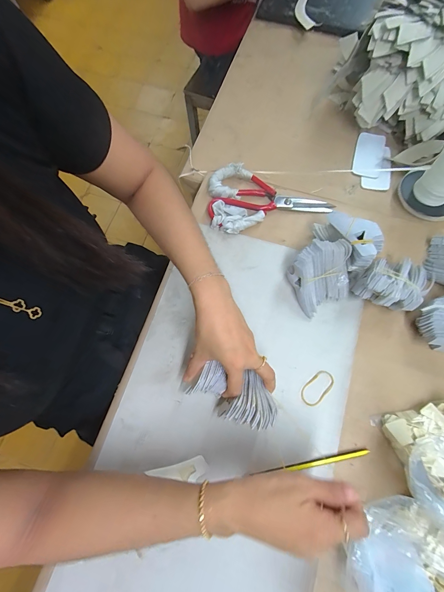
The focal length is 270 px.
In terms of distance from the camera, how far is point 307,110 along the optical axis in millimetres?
564

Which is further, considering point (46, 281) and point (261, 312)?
point (261, 312)

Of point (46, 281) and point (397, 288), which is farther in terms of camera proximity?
point (397, 288)

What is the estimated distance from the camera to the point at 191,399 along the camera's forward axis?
1.281 feet

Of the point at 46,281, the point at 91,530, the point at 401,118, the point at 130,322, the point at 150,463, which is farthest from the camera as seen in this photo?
the point at 401,118

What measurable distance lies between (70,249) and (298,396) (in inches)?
13.25

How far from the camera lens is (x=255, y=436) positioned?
370 millimetres

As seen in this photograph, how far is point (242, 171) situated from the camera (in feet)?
1.569

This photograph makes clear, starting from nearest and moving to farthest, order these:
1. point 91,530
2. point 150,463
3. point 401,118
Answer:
point 91,530
point 150,463
point 401,118

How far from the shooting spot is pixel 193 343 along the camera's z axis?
40.7cm

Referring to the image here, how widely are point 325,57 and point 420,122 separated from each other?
28.1 centimetres

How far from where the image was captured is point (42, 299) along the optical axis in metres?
0.225

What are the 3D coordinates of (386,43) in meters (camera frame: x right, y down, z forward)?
(0.263, -0.405, 0.437)

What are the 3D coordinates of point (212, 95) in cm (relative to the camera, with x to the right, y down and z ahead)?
(-3.1, -63.4, 86.0)

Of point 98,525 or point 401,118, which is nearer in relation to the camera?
point 98,525

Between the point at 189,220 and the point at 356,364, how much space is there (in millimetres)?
313

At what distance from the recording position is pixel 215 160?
20.91 inches

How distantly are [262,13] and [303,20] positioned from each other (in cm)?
10.5

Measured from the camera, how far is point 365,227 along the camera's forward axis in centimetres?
37.4

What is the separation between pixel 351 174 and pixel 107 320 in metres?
0.503

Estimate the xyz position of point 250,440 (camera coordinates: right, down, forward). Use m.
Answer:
(0.038, 0.195, 0.368)

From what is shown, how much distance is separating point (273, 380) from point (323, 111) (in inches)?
21.87

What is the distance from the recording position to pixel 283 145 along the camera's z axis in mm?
540
